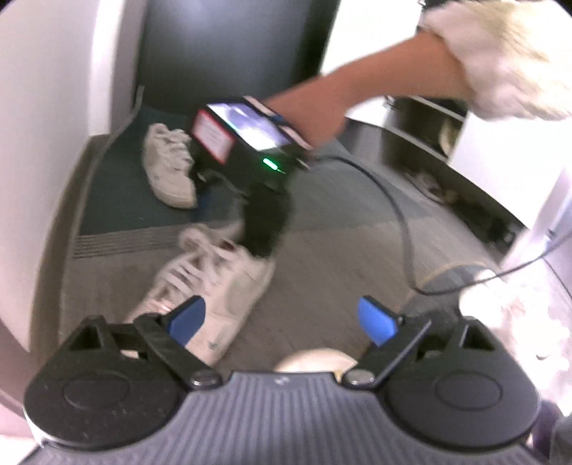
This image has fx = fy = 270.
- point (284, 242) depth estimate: 19.4 inches
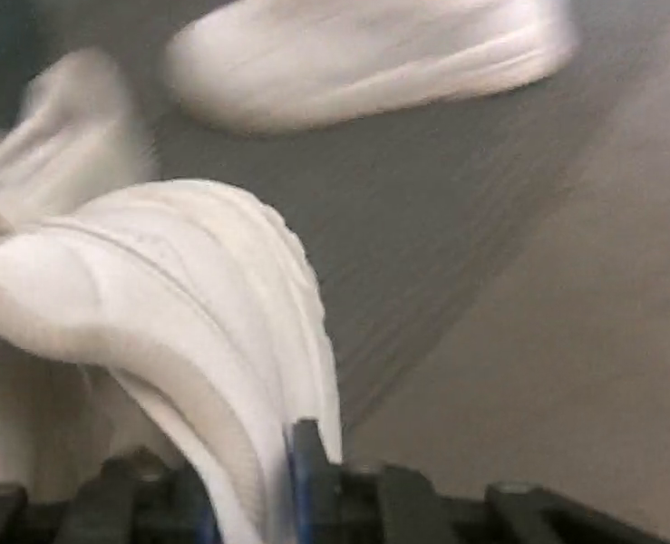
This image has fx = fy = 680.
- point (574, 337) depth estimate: 13.7 inches
